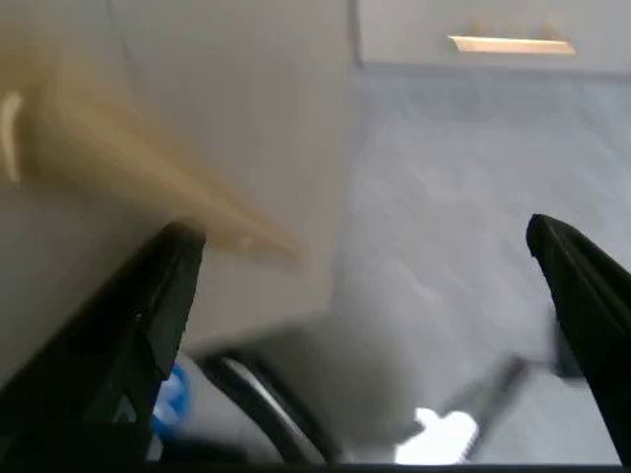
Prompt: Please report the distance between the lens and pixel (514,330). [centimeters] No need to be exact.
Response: 74 centimeters, roughly.

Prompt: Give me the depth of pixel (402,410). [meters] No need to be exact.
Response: Depth: 0.75 meters.

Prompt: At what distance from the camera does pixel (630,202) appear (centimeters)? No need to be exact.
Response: Maybe 76 centimeters.

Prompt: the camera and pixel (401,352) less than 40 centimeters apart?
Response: no

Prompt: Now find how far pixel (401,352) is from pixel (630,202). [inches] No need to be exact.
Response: approx 20 inches

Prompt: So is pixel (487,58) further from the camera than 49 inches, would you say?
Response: no

